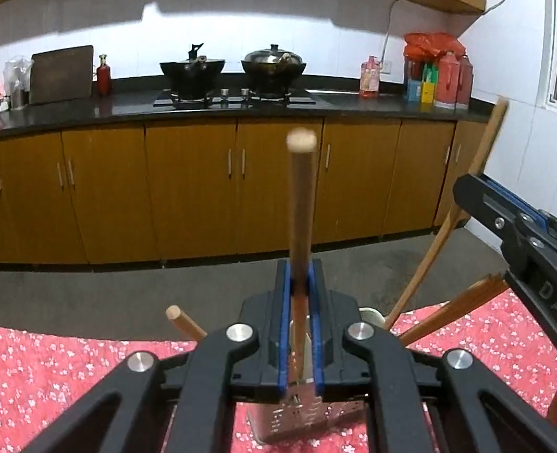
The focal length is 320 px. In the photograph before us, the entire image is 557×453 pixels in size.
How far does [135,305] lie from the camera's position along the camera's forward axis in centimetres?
126.3

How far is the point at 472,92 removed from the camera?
1.689m

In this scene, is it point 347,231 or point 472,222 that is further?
point 472,222

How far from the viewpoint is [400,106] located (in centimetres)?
152.5

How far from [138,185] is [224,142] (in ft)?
1.353

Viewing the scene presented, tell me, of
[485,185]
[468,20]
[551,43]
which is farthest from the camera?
[468,20]

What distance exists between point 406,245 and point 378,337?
1.842 meters

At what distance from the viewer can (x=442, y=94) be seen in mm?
1612

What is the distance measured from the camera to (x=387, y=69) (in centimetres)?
180.4

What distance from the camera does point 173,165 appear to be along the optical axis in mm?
1246

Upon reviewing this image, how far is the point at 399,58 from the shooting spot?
1782 mm

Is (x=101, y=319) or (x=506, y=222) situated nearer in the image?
(x=506, y=222)

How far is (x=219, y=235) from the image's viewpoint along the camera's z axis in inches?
58.31

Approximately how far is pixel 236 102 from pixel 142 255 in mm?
825

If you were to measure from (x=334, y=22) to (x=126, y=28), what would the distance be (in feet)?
3.929

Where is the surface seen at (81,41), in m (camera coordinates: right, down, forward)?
(-1.116, -0.968, 1.296)

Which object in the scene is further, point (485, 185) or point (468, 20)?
point (468, 20)

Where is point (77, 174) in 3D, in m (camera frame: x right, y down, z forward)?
(-0.850, -0.194, 1.148)

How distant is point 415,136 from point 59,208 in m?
1.741

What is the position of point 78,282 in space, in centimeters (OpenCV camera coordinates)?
(-96.9, 29.6, 132.1)

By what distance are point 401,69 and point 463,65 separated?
43.5 cm

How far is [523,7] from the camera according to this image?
1087mm

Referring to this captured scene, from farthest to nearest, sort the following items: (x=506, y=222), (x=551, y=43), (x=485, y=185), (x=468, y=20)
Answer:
1. (x=468, y=20)
2. (x=551, y=43)
3. (x=485, y=185)
4. (x=506, y=222)
